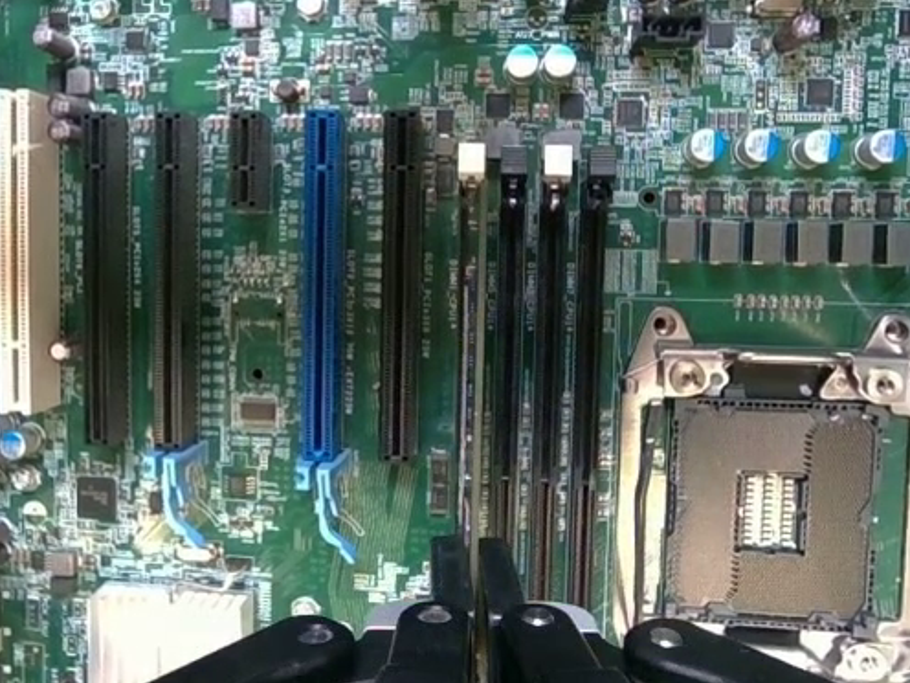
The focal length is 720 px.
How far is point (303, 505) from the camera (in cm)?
20.0
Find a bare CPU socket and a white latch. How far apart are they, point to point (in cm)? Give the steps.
Bare CPU socket: at (771, 481), depth ≈ 18.4 cm
White latch: at (470, 162), depth ≈ 17.6 cm
Gap in the image plane ≈ 11.2 cm
Depth gap = 18.4 − 17.6 = 0.8 cm
Distance = √(gap in the image plane² + depth gap²) = √(11.2² + 0.8²) = 11.2 cm
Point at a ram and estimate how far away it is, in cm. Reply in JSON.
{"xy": [470, 390], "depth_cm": 19.1}
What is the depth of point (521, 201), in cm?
18.2
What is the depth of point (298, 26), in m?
0.194
